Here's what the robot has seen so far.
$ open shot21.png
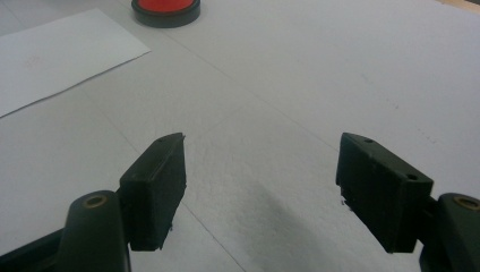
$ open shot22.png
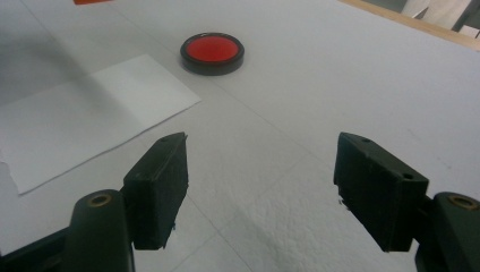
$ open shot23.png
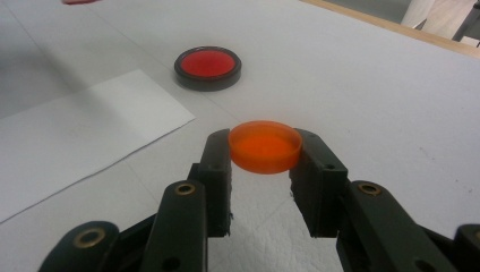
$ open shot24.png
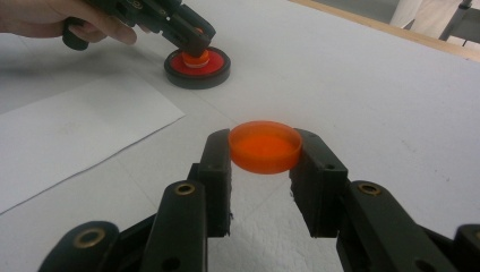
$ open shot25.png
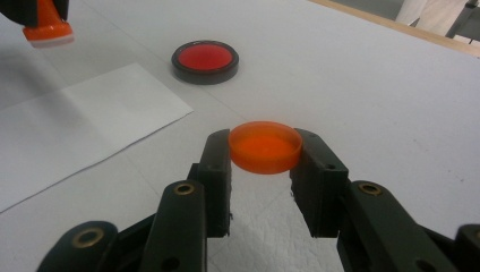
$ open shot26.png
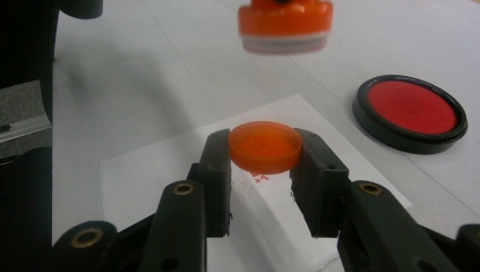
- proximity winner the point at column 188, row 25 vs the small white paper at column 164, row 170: The small white paper at column 164, row 170
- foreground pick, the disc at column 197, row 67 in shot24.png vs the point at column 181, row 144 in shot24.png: The point at column 181, row 144 in shot24.png
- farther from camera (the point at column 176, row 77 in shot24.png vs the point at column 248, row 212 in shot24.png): The point at column 176, row 77 in shot24.png
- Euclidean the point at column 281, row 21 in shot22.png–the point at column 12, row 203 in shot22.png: 34.6 cm
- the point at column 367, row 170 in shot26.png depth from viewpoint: 14.8 cm
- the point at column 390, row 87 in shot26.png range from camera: 18.2 cm
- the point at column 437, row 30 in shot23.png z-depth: 175.7 cm
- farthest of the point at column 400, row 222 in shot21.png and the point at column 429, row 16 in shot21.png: The point at column 429, row 16 in shot21.png
